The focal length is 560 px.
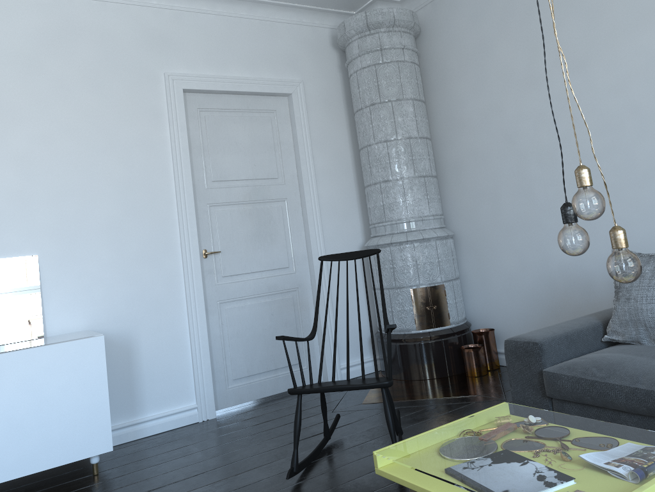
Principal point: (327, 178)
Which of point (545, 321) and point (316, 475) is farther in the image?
point (545, 321)

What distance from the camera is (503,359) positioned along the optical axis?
13.9 feet

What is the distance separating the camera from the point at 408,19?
460 cm

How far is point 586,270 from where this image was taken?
3666 mm

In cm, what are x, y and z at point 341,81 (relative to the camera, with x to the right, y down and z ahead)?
(13, -86, 501)

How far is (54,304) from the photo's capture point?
11.5 ft

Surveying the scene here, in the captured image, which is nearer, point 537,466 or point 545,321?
point 545,321

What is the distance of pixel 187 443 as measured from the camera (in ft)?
11.1

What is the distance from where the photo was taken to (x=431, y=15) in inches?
188

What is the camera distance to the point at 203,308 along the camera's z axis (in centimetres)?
397

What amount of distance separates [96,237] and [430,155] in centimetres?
258

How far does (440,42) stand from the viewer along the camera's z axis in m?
4.70

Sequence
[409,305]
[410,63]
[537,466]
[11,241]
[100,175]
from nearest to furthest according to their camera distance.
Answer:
[11,241] → [100,175] → [409,305] → [410,63] → [537,466]

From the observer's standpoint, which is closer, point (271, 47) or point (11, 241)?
point (11, 241)

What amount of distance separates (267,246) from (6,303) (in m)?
1.79

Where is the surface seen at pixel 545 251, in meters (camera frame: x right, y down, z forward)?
(1.52, 0.51, 3.92)

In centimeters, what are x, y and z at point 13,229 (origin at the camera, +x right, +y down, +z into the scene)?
(-193, 31, 347)

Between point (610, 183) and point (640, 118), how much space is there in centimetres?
43

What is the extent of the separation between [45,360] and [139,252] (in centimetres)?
101

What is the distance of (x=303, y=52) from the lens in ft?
15.9

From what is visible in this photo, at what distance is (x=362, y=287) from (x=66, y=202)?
7.83 ft

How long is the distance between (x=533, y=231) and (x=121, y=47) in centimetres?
321

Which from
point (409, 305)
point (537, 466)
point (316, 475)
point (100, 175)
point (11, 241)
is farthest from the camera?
point (537, 466)
